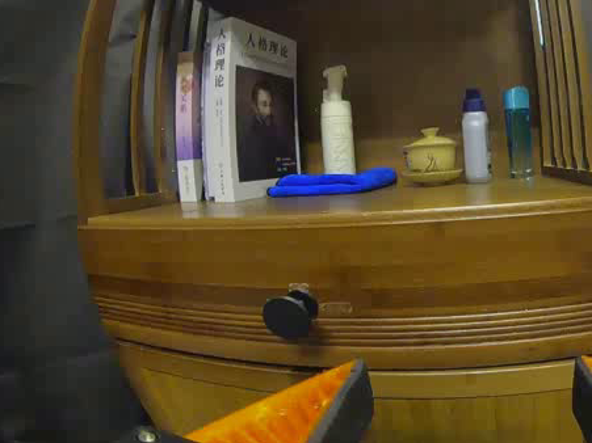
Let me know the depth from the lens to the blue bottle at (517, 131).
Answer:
20.3 in
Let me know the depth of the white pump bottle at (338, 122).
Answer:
23.6 in
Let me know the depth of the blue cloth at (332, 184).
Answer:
22.0 in
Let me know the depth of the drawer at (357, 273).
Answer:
13.1 in
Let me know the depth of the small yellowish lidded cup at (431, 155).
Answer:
20.9 in
